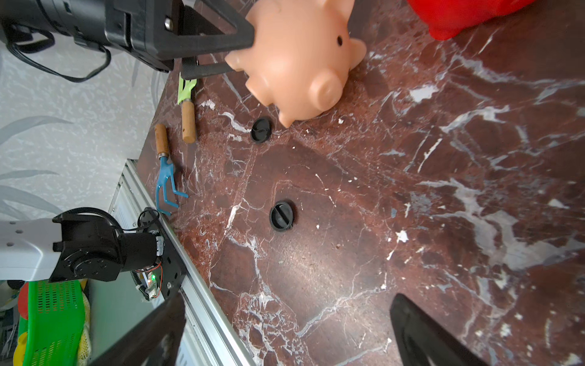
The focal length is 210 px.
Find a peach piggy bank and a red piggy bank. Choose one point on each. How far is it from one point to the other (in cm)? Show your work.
Peach piggy bank: at (301, 57), depth ≈ 16.5 cm
Red piggy bank: at (448, 16), depth ≈ 14.8 cm
Gap across the image ≈ 10.6 cm
Depth gap = 16.5 - 14.8 = 1.7 cm
Distance = √(gap across the image² + depth gap²) = √(10.6² + 1.7²) = 10.7 cm
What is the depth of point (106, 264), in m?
0.31
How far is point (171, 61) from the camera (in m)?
0.20
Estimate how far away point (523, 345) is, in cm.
13.7
